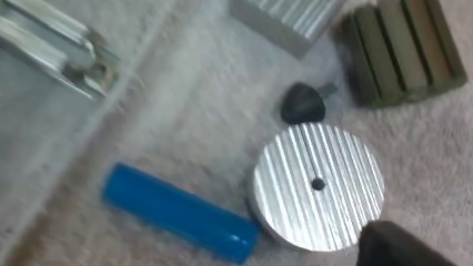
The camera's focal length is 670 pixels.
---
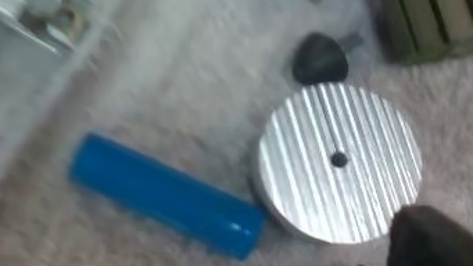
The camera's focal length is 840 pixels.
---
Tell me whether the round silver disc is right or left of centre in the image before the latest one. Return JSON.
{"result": "right"}
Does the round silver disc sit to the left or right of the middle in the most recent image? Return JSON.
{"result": "right"}
